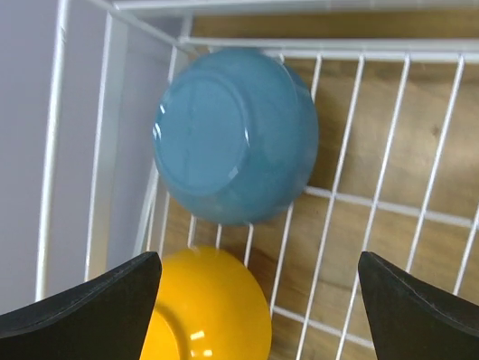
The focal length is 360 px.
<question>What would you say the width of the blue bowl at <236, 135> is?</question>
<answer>0.100m</answer>
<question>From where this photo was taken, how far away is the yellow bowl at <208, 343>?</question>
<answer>0.211m</answer>
